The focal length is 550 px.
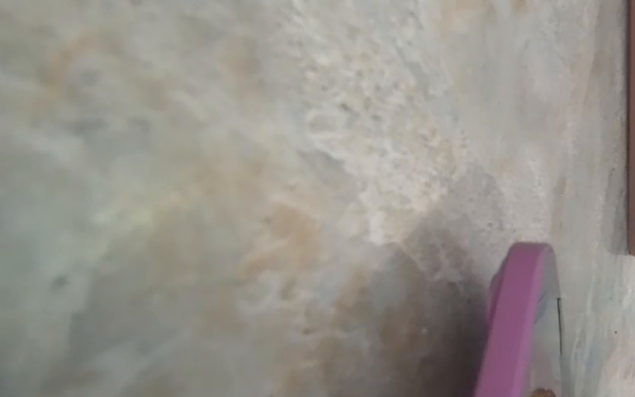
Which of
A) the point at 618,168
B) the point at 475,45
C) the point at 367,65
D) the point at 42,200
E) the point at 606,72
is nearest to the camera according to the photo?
the point at 42,200

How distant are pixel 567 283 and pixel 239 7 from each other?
0.429ft

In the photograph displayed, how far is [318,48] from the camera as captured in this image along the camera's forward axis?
0.247 feet

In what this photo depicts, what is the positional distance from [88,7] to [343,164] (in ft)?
0.117

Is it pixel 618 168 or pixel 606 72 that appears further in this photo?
pixel 618 168

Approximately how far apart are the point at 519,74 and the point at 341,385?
0.074 metres

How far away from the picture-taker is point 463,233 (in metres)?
0.108

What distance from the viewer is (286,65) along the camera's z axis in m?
0.072

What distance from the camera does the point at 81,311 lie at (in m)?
0.059

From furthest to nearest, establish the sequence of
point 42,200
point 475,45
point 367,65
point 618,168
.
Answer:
point 618,168 > point 475,45 > point 367,65 > point 42,200

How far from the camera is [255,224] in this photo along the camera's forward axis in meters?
0.072

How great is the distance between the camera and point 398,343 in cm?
9.6

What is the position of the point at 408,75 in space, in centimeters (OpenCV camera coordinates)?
(1.5, -1.9, 9.0)

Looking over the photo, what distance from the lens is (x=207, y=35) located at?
6.5cm

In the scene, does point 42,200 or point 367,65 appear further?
point 367,65

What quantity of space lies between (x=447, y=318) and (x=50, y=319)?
2.73 inches

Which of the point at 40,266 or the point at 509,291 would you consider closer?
the point at 40,266

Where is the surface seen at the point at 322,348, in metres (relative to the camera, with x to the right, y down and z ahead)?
(0.002, 0.020, 0.082)

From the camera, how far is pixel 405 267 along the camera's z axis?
0.312ft

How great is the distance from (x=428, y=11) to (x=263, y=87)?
0.037m

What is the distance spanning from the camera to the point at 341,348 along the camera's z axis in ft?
0.280

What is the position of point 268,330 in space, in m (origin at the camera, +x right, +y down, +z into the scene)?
(-0.005, 0.016, 0.075)
